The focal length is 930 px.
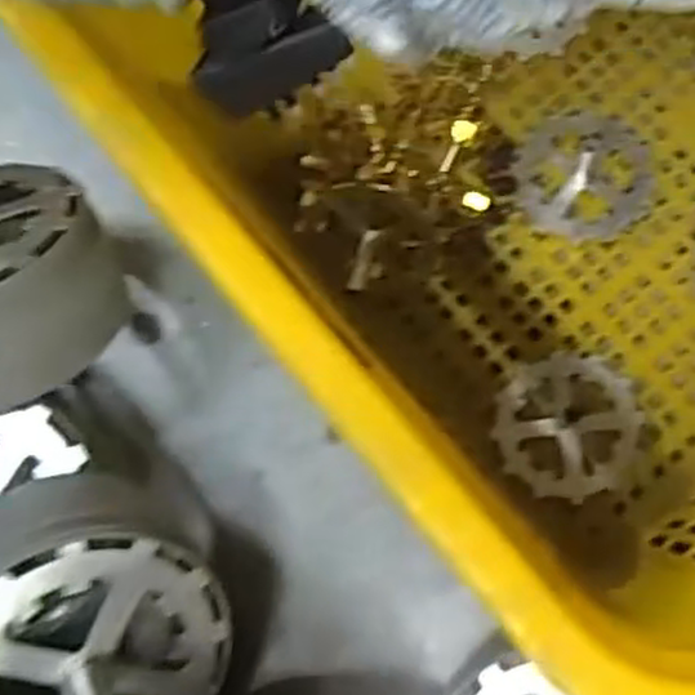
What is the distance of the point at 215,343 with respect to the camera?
57.8 cm

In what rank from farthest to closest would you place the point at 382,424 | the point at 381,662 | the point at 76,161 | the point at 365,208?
the point at 365,208 > the point at 76,161 > the point at 381,662 > the point at 382,424

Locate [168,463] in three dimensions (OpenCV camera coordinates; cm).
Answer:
(-10.6, 6.9, 57.3)

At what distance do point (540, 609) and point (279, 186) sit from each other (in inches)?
21.28

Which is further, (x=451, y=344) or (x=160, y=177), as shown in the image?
(x=451, y=344)

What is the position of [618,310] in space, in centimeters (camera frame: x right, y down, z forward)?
(23.9, -3.3, 80.1)

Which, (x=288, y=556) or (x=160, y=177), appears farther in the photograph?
(x=288, y=556)

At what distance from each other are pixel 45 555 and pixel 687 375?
56.2 centimetres

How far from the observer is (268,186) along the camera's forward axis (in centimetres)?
83.7

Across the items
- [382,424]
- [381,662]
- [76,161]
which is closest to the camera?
[382,424]

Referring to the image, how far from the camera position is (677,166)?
2.688 ft

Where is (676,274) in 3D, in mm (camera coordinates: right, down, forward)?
(292, -65, 801)

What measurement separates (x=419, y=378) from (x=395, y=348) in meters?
0.033

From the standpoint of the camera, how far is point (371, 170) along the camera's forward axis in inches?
29.05

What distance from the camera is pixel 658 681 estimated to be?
367 millimetres

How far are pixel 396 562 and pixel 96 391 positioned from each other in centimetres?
20.8

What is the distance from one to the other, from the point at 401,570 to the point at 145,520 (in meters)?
0.153

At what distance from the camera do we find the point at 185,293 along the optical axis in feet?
1.923

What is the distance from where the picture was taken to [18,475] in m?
0.497

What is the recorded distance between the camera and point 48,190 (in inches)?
20.43

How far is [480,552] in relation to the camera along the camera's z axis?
15.40 inches

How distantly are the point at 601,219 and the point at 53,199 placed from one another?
0.483m

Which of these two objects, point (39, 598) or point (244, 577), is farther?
point (244, 577)
